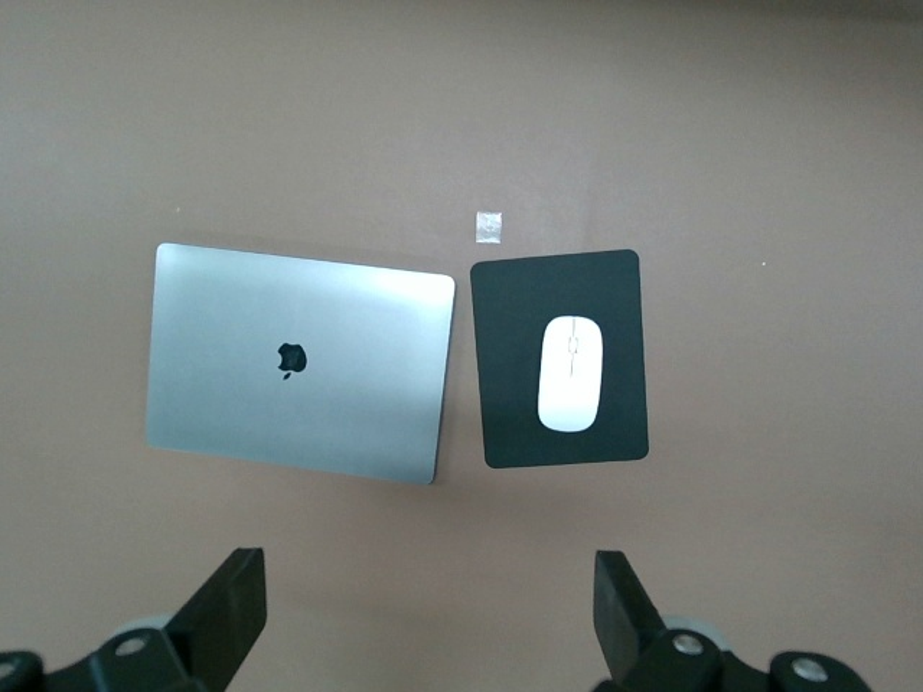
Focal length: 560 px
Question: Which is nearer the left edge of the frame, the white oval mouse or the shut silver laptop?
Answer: the shut silver laptop

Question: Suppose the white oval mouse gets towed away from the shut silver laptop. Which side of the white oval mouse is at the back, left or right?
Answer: left

